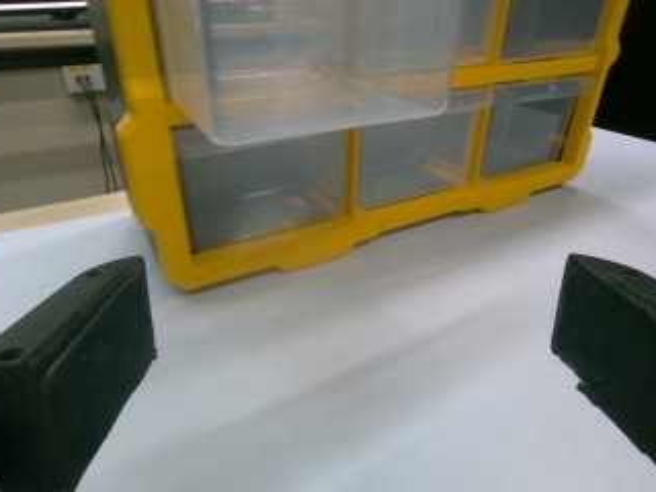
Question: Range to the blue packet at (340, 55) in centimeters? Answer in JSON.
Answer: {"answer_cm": null}

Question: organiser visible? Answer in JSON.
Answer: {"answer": true}

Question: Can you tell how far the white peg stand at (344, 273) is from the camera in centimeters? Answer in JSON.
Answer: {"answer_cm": null}

